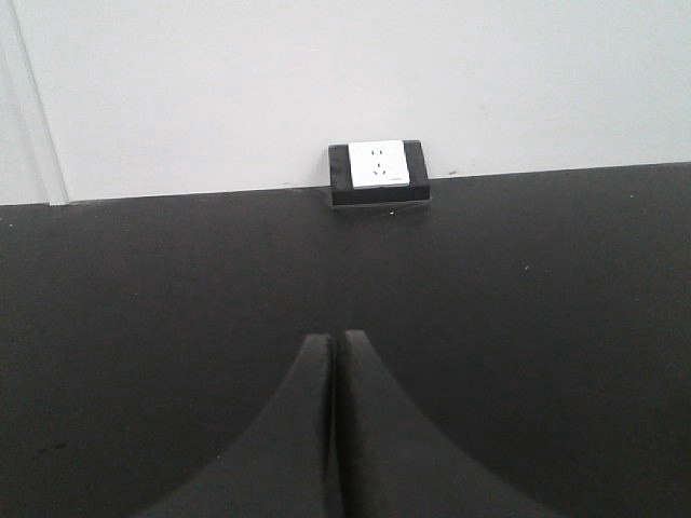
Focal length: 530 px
Is point (498, 308) nearer to the camera than point (66, 190), or the other way round? -> Point (498, 308) is closer to the camera.
Is point (566, 360) nearer to the camera than point (315, 173), or the other way round? -> Point (566, 360) is closer to the camera.
Is point (593, 494) nearer to the camera than point (579, 23), or the other way round? -> Point (593, 494) is closer to the camera.
Give me the range from the camera to point (435, 351). -> Looks like 48.5 cm.
If you measured straight from point (593, 494) to point (315, 173) with a ruler, what would you get? -> They're about 62.6 cm apart.
